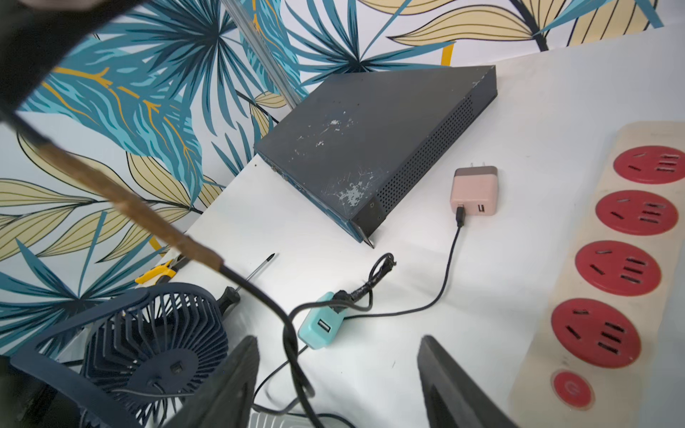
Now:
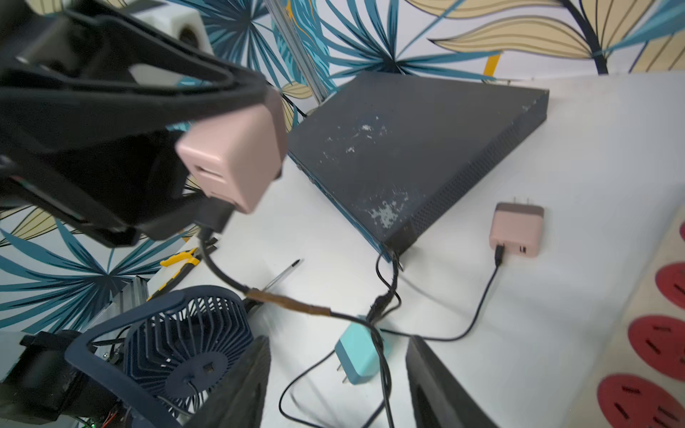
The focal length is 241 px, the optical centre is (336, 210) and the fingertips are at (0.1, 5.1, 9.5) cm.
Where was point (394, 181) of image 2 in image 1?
[360, 164]
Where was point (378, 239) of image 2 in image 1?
[346, 217]
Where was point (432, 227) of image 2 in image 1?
[400, 203]
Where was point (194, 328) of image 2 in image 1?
[160, 327]
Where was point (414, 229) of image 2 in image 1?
[382, 206]
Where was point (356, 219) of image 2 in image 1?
[326, 205]
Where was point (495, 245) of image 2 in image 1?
[455, 207]
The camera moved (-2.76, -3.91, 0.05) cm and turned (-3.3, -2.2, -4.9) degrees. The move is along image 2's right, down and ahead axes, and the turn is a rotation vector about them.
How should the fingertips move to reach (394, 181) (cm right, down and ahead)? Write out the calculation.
In image 1: (360, 164)
Lens distortion: small
Without the rotation = (360, 164) rotated by (3.3, 2.2, 4.9) degrees = (374, 152)
Disparity in y = 152 - 181 = -29 px
Pixels from centre = 152 - 210 = -58 px
Depth = (focal length * move down - pixels from centre * move ahead) / disparity = (241 * (-3.91) - (-58) * 0.05) / (-29) = (-942.31 - (-2.9)) / (-29) = -939.41 / (-29) = 32.4 cm
Right of the camera: about 7.8 cm
Down from the camera: about -3.7 cm
Offset = (right, down, depth) - fingertips = (7.8, -3.7, 32.4) - (0.1, 5.1, 9.5) = (7.7, -8.8, 22.9) cm
Would closing now pinch that exact spot? no
